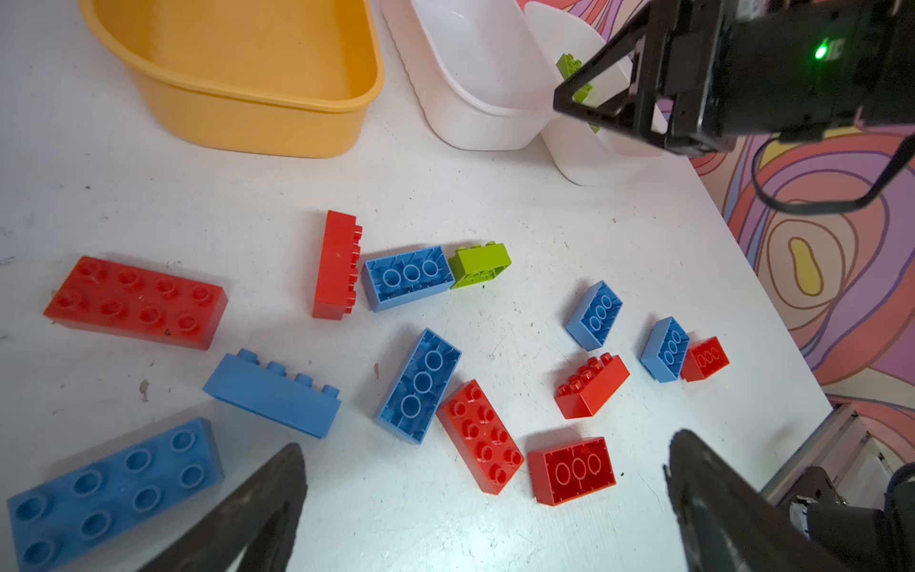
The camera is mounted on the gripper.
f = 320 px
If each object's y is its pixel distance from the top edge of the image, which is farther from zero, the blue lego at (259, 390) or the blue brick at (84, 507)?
the blue brick
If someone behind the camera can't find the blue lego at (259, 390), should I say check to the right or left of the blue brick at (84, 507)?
right
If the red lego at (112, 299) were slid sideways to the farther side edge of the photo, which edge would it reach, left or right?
right
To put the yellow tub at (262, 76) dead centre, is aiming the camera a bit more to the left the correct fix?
yes
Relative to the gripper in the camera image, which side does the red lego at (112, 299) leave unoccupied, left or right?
right
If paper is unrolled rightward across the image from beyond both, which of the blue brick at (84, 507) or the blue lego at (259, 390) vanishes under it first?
the blue brick
